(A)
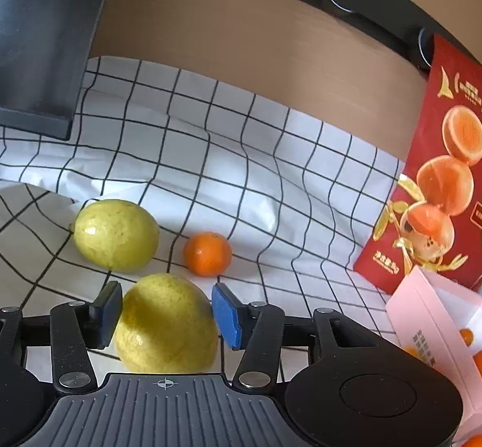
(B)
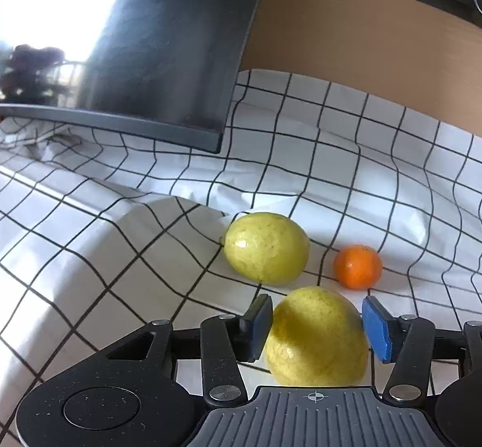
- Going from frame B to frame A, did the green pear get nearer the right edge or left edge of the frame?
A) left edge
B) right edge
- A)
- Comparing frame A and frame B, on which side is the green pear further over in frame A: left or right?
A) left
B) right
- A)
